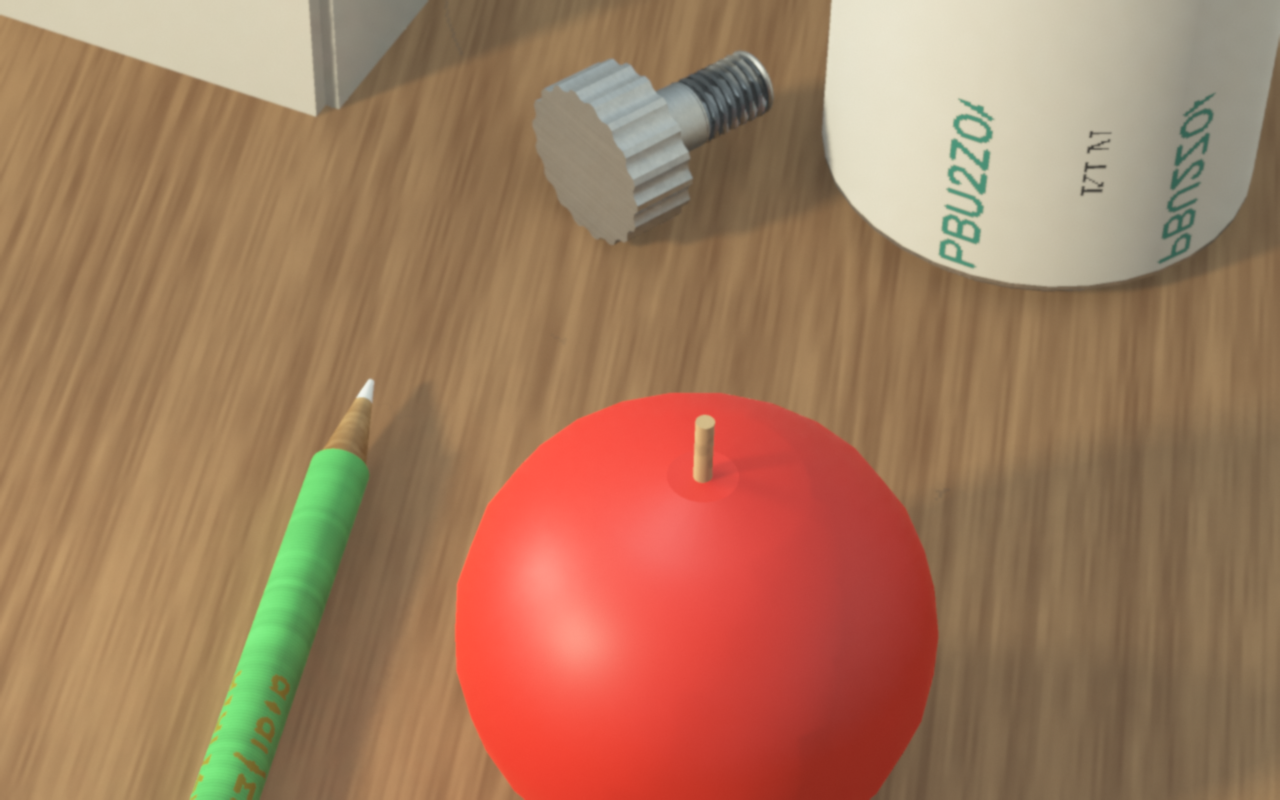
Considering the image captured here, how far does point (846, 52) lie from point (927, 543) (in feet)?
0.282

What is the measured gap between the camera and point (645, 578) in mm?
432

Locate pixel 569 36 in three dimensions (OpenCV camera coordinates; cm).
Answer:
(-1.3, -6.5, 60.2)

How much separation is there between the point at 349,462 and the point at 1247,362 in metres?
0.148

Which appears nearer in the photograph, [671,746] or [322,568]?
[671,746]

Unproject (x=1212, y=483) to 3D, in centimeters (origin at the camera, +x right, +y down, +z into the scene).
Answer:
(9.0, 1.3, 52.6)

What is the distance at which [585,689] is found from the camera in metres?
0.433

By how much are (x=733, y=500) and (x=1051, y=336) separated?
0.415 ft

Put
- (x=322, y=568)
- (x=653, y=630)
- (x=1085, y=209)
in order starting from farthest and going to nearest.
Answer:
(x=1085, y=209)
(x=322, y=568)
(x=653, y=630)

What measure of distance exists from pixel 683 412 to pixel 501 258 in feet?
0.379

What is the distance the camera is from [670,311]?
551mm

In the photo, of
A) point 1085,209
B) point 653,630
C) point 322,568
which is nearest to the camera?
point 653,630

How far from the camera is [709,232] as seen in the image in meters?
0.565

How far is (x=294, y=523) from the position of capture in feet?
1.657

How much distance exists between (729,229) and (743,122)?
0.061 ft

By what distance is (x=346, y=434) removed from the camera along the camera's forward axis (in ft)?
1.703

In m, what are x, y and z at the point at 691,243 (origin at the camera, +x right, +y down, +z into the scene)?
(0.009, -0.026, 0.563)

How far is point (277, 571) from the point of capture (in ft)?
1.634

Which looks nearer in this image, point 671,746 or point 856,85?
point 671,746

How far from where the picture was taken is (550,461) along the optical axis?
450 millimetres

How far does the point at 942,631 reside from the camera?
503 mm

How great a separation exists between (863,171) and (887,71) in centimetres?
2.4
